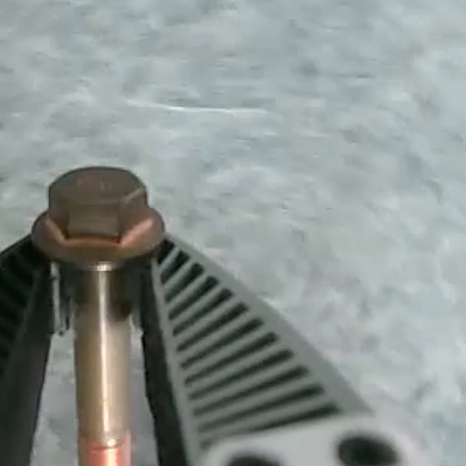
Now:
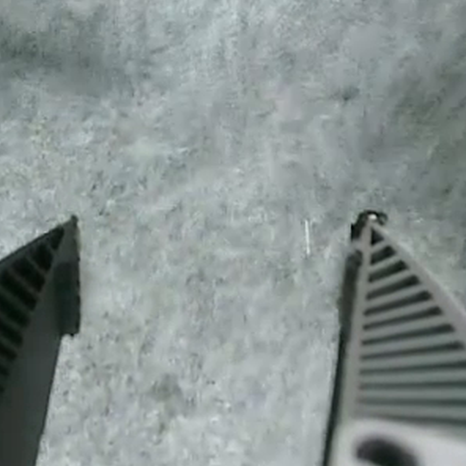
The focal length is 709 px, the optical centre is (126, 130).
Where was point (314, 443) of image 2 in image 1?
out of view
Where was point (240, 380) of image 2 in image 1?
out of view
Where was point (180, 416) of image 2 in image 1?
out of view
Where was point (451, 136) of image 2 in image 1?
out of view
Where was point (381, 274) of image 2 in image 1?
on the gripper
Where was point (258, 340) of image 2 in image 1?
out of view
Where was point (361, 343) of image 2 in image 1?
on the gripper
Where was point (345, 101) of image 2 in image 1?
hidden
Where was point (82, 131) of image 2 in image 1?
out of view
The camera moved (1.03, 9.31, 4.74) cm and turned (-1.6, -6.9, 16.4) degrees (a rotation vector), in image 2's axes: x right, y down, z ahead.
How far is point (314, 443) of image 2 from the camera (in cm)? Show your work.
Same point in image 1: out of view, so can't triangulate
Depth by eye ~ 19.1 cm
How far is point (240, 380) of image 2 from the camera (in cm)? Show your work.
Same point in image 1: out of view, so can't triangulate
Depth by eye ~ 18.8 cm
